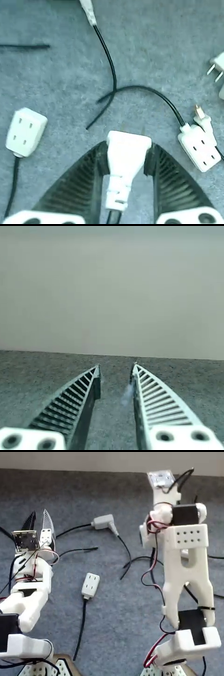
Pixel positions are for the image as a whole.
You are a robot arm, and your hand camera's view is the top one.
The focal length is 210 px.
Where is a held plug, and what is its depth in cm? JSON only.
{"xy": [124, 161], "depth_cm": 11.4}
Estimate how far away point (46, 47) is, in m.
0.239
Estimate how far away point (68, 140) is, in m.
0.255
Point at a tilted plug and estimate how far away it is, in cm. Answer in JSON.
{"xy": [201, 120], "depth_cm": 23.5}
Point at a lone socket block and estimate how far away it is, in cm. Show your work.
Pixel: (25, 131)
Endpoints: (15, 155), (33, 111)
Span in pixels = sqrt((33 - 15)**2 + (155 - 111)**2) = 48 px
Real span ~ 5.8 cm
Distance = focal length * real span / span in pixels = 210 * 5.8 / 48 = 25.4 cm
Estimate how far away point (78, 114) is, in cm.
25.1
